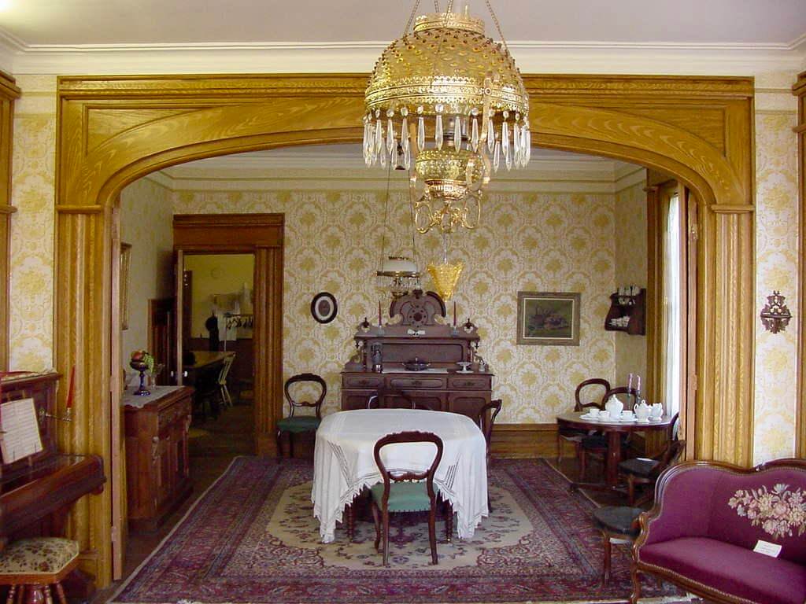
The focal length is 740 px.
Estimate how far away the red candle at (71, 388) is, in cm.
483.6
